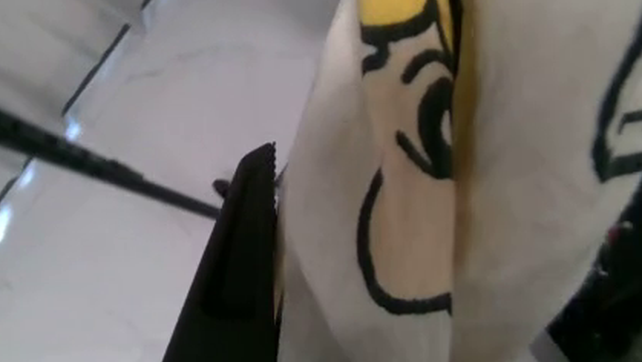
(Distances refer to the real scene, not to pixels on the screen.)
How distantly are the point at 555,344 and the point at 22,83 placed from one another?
1372 millimetres

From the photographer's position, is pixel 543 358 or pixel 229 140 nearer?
pixel 543 358

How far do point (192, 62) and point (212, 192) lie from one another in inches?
15.13

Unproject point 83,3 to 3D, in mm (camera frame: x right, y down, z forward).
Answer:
(-651, -487, 1292)

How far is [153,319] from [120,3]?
0.876 meters

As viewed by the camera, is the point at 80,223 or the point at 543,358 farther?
the point at 80,223

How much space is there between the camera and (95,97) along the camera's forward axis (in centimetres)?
141.8

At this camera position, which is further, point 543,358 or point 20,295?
point 20,295

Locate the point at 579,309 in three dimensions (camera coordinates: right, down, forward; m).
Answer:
(0.326, 0.163, 0.671)

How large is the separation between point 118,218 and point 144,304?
0.248 m

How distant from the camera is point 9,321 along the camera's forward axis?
4.249 ft

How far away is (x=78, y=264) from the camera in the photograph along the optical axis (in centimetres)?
127.3

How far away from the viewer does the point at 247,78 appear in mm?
1255

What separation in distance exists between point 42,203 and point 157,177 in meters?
0.410

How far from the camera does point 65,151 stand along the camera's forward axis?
56.2cm

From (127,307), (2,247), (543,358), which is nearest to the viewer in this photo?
(543,358)

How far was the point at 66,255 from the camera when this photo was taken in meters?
1.294

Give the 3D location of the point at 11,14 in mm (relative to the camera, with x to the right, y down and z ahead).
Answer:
(-776, -419, 1158)

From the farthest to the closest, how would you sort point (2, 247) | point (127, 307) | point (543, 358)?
point (2, 247) → point (127, 307) → point (543, 358)

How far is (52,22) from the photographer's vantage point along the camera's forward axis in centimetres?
125.4

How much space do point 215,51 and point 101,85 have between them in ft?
1.292

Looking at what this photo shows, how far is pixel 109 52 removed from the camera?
1434 mm

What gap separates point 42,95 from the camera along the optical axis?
1354mm
